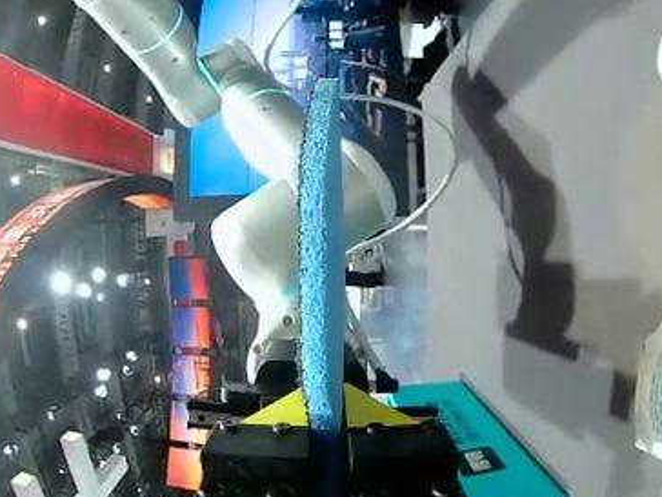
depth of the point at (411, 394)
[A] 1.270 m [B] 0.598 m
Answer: [B] 0.598 m
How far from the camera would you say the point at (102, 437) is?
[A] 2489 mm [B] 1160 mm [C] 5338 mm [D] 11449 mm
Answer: [C] 5338 mm
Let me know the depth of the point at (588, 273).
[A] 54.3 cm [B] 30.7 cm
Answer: [B] 30.7 cm
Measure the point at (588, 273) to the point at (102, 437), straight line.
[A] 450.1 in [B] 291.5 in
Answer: [B] 291.5 in
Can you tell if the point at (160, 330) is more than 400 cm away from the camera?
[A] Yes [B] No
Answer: [A] Yes
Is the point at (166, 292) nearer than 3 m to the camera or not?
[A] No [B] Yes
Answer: [A] No
